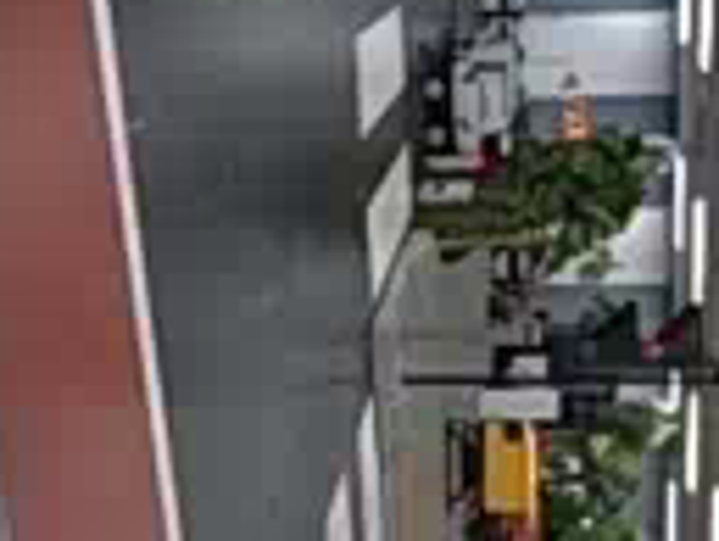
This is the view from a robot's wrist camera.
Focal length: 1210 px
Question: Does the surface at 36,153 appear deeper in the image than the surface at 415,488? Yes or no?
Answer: no

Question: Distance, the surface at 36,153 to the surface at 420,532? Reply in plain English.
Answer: Close to 6.02 m.

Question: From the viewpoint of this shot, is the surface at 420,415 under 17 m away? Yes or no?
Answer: yes

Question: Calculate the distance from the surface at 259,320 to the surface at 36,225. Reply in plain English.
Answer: Approximately 1.84 m.

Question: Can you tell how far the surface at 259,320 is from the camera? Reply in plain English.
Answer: About 4.44 m.

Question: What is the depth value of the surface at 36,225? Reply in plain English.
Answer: 2.66 m, roughly.

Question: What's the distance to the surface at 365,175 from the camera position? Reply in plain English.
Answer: It's about 6.77 m away.

